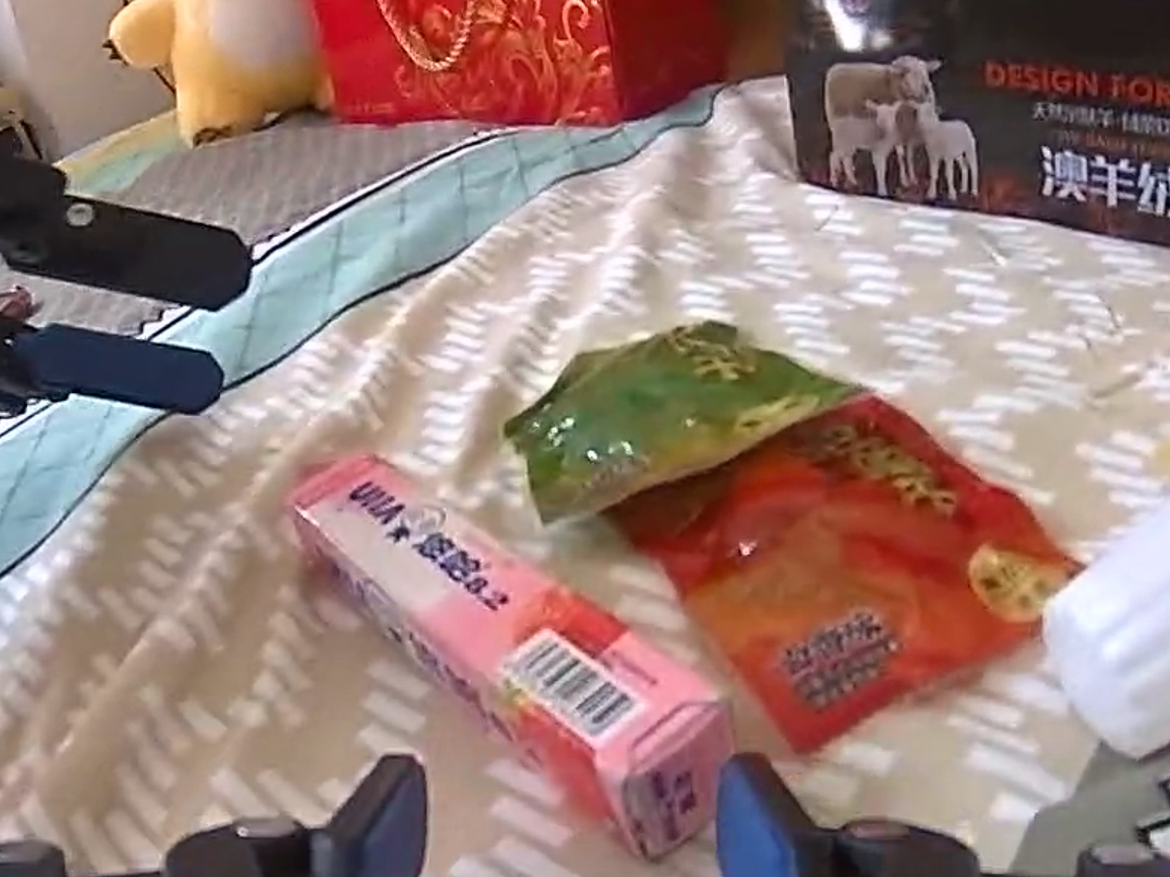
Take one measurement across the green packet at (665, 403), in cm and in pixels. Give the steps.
True size ≈ 6.5 cm
Endpoints: (523, 457), (787, 358)
Apparent size = √((787 - 523)² + (457 - 358)²) = 282 px
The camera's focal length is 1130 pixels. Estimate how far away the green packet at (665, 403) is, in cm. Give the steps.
Distance = focal length × true size / apparent size = 1130 × 6.5 / 282 = 26.0 cm
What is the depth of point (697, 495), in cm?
22.4
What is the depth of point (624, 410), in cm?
25.1
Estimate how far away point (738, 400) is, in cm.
24.2
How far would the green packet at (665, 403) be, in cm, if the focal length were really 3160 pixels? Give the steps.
Distance = focal length × true size / apparent size = 3160 × 6.5 / 282 = 72.8 cm
